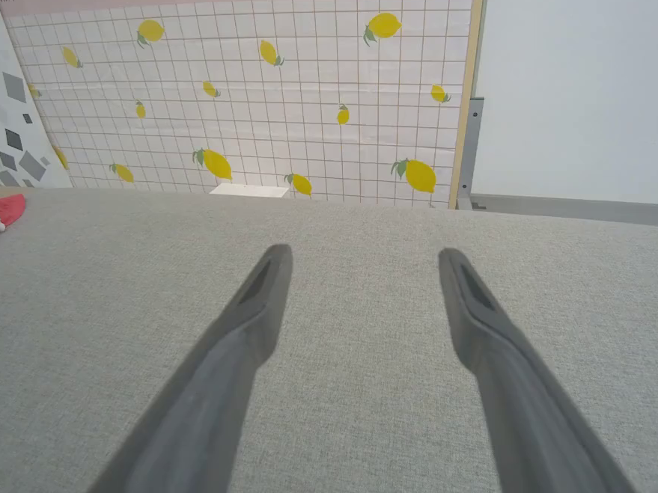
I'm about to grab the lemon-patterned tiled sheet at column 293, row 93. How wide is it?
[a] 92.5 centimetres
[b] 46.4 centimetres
b
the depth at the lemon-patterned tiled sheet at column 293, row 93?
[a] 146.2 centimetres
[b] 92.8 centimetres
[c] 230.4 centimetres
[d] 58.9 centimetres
b
